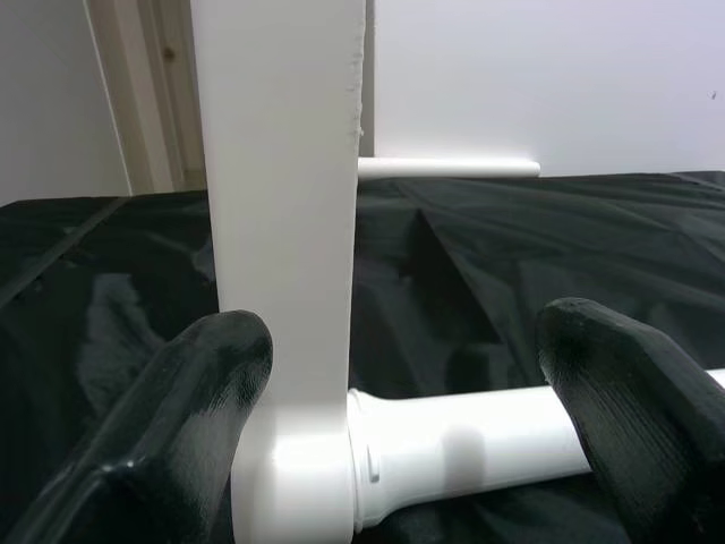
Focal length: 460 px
From where the picture was taken, the spot at pixel 299,65 is about four inches away.
From where the picture was taken, the spot at pixel 238,253 is about five inches away.
From where the picture was taken, the spot at pixel 564,384 is about four inches away.
From where the picture was taken, the spot at pixel 344,383 is about six inches away.
From where the picture was taken, the spot at pixel 112,285 is about fourteen inches away.
